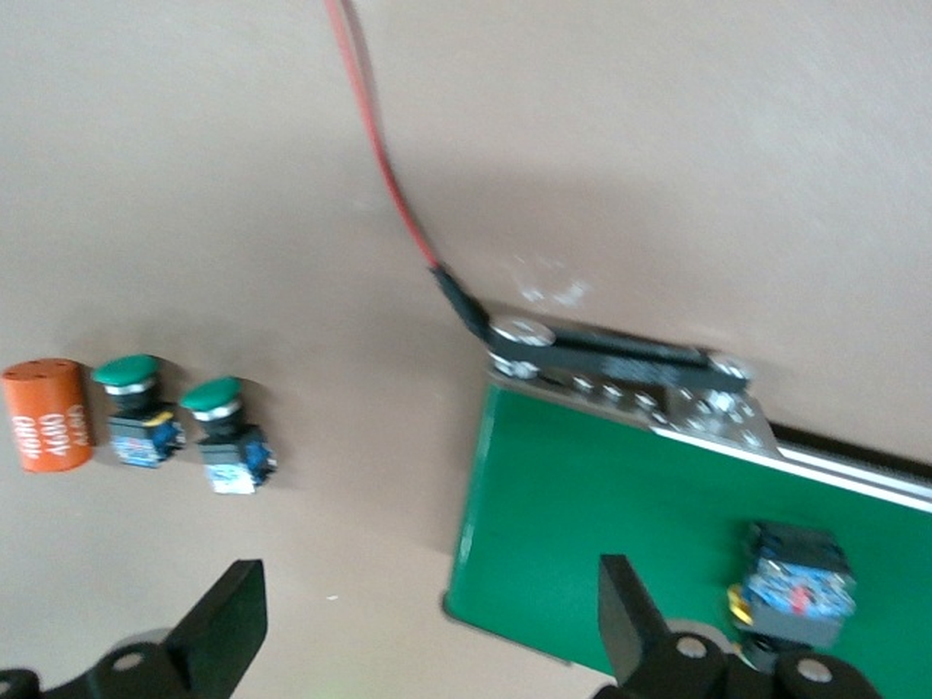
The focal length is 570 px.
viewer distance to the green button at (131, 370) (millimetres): 394
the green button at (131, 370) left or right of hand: left
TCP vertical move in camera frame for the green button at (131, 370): up
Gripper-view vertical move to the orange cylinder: up
